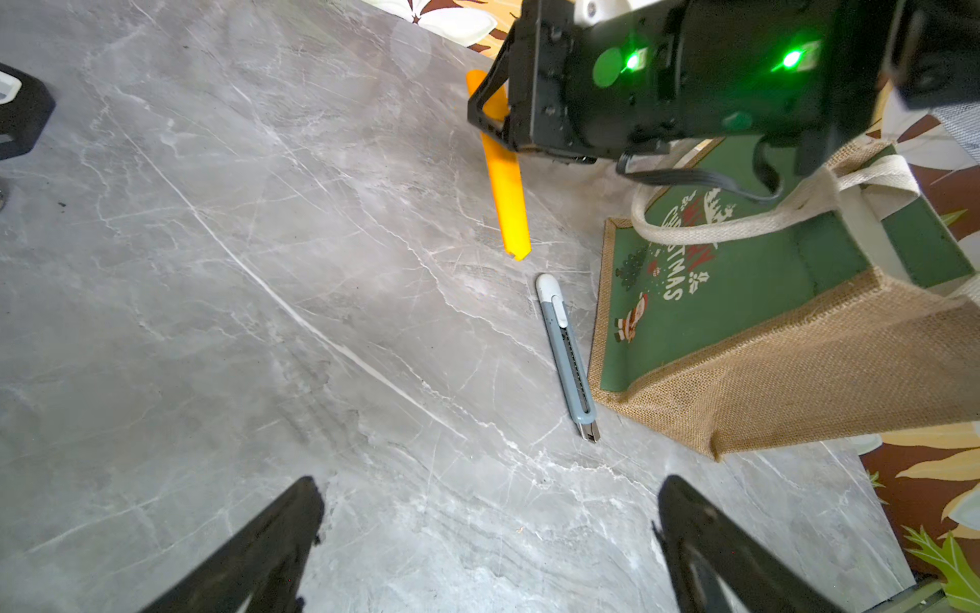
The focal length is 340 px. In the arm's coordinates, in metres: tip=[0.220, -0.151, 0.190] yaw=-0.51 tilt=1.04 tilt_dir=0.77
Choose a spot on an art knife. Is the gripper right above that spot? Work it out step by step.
Art knife: at (507, 195)
Where the gripper would land: (374, 502)
Error right in the picture ≈ 0.042 m
Error up in the picture ≈ 0.175 m
Picture right, in the arm's axes = (cos(yaw), sin(yaw)) = (cos(-0.51), sin(-0.51)) = (0.873, -0.488)
Picture up, in the arm's axes = (-sin(yaw), cos(yaw)) = (0.488, 0.873)
Move = error right × picture right + error up × picture up = 0.042 × (0.873, -0.488) + 0.175 × (0.488, 0.873) = (0.122, 0.132) m
Target = tip + move = (0.220, -0.151) + (0.122, 0.132) = (0.342, -0.019) m
Length of the move = √(0.122² + 0.132²) = 0.180 m
Lined up (within 0.02 m)? 0.180 ≥ 0.02, so no
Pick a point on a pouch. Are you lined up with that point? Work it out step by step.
Pouch: at (716, 319)
Where the gripper would land: (374, 502)
Error right in the picture ≈ 0.210 m
Error up in the picture ≈ 0.113 m
Picture right, in the arm's axes = (cos(yaw), sin(yaw)) = (cos(-0.51), sin(-0.51)) = (0.873, -0.488)
Picture up, in the arm's axes = (-sin(yaw), cos(yaw)) = (0.488, 0.873)
Move = error right × picture right + error up × picture up = 0.210 × (0.873, -0.488) + 0.113 × (0.488, 0.873) = (0.238, -0.004) m
Target = tip + move = (0.220, -0.151) + (0.238, -0.004) = (0.458, -0.155) m
Length of the move = √(0.238² + (-0.004)²) = 0.238 m
Lined up (within 0.02 m)? 0.238 ≥ 0.02, so no
